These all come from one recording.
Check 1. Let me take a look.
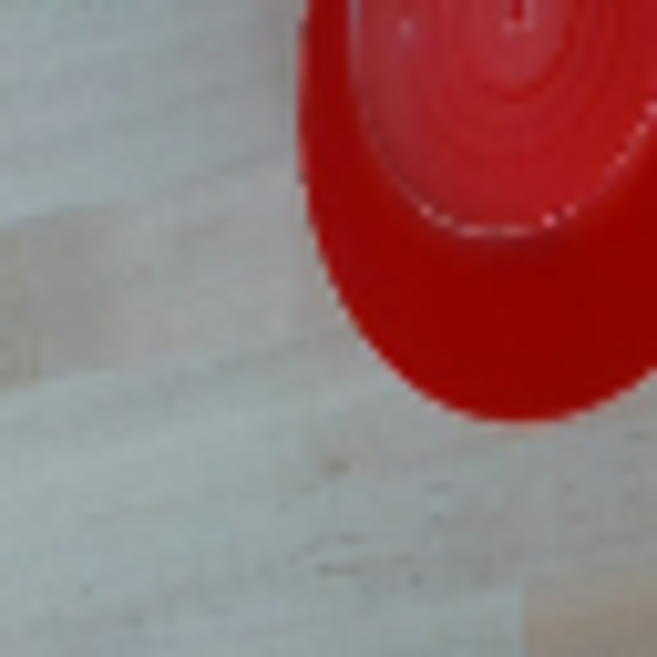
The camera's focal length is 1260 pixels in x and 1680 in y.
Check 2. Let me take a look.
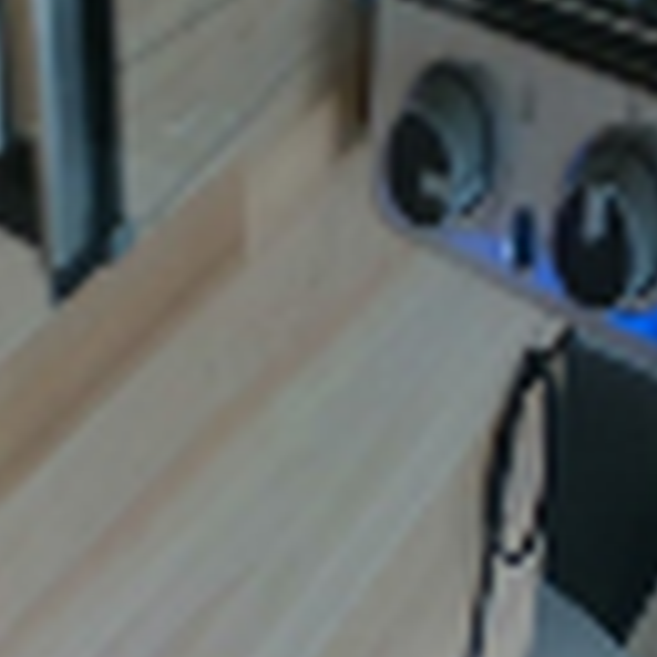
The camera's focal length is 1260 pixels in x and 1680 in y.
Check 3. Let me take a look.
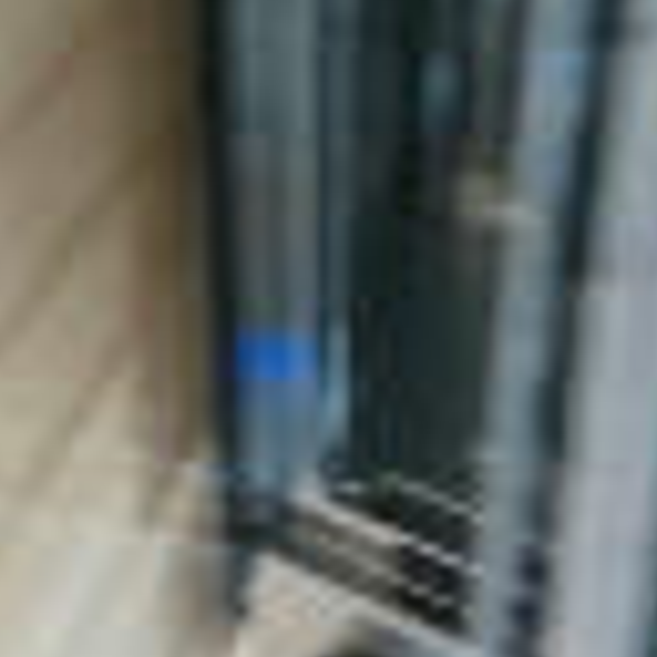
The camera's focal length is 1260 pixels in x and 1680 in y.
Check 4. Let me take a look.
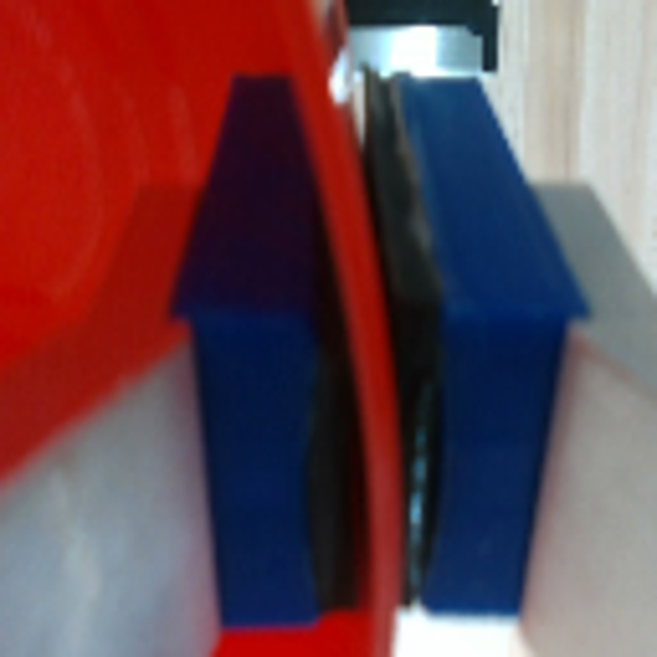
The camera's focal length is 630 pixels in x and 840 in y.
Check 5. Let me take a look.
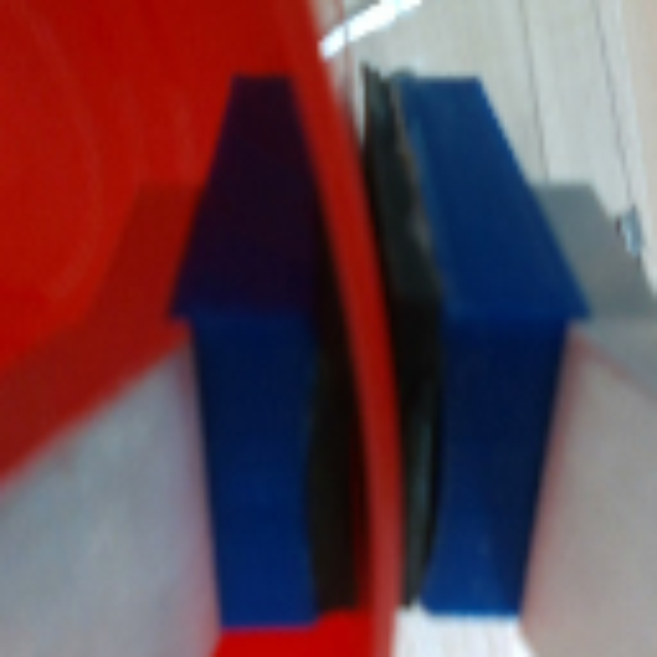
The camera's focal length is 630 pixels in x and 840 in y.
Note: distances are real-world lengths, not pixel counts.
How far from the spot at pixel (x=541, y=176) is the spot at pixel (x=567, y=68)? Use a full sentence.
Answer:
The actual distance between the spot at pixel (x=567, y=68) and the spot at pixel (x=541, y=176) is close to 3.1 cm.
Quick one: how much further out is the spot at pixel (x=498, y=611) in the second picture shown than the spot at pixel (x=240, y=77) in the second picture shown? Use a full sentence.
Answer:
The range offset of the spot at pixel (x=498, y=611) in the second picture shown beyond the spot at pixel (x=240, y=77) in the second picture shown is 35.5 cm.
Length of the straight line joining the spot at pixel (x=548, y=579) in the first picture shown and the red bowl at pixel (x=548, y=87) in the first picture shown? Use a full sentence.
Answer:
The actual distance between the spot at pixel (x=548, y=579) in the first picture shown and the red bowl at pixel (x=548, y=87) in the first picture shown is close to 11.4 cm.
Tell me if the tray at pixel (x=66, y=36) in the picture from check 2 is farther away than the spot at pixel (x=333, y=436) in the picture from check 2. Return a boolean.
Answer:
false
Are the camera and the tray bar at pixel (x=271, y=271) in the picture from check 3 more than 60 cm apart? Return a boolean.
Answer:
false
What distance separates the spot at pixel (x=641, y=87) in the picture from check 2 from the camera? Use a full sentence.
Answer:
The distance between the lens and the spot at pixel (x=641, y=87) in the picture from check 2 is 41.7 cm.
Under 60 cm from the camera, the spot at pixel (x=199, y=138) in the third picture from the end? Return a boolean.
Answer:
true
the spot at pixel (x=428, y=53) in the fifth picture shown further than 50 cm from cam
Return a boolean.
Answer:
false
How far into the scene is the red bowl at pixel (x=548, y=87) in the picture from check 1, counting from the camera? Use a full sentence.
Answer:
The z-distance from the camera to the red bowl at pixel (x=548, y=87) in the picture from check 1 is 34.9 cm.
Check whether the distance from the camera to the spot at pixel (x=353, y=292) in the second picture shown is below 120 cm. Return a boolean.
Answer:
true
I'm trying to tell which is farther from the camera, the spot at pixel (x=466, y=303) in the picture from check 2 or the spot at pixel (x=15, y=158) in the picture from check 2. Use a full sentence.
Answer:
Of the spot at pixel (x=466, y=303) in the picture from check 2 and the spot at pixel (x=15, y=158) in the picture from check 2, the one farther from the camera is the spot at pixel (x=466, y=303) in the picture from check 2.
